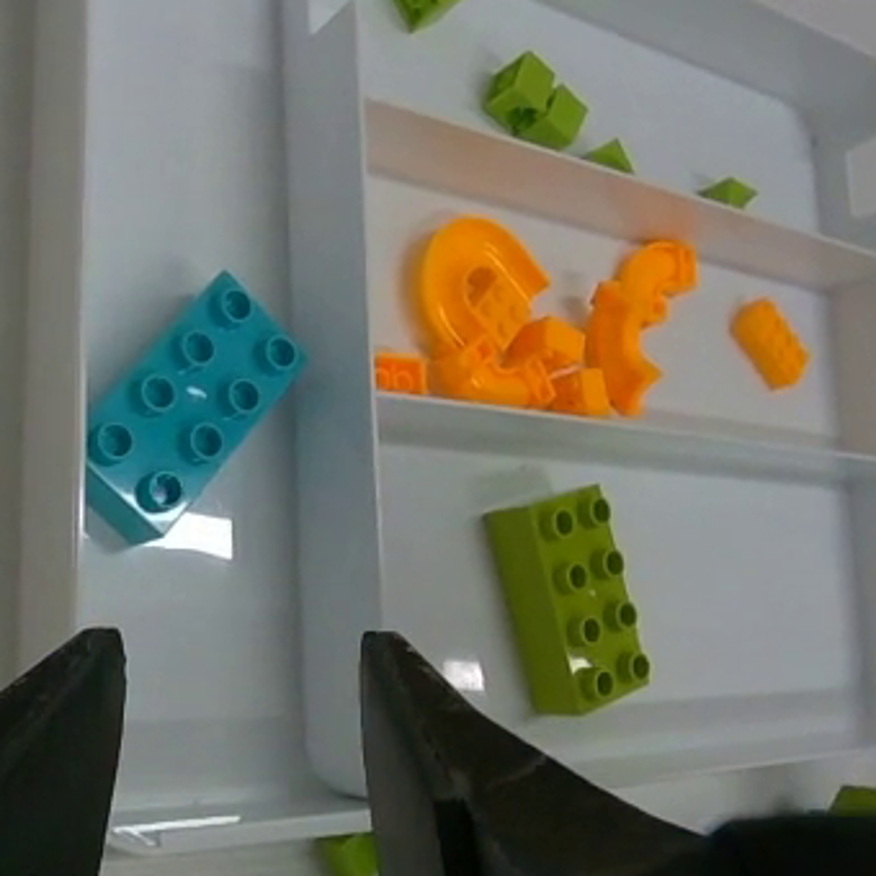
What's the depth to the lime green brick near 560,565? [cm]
~29.0 cm
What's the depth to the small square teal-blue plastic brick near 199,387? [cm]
~23.9 cm
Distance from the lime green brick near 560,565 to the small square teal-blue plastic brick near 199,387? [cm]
~12.0 cm
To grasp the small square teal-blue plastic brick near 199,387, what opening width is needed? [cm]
~3.0 cm
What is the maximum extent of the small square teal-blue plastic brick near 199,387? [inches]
~2.6 in
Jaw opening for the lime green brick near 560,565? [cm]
~3.6 cm
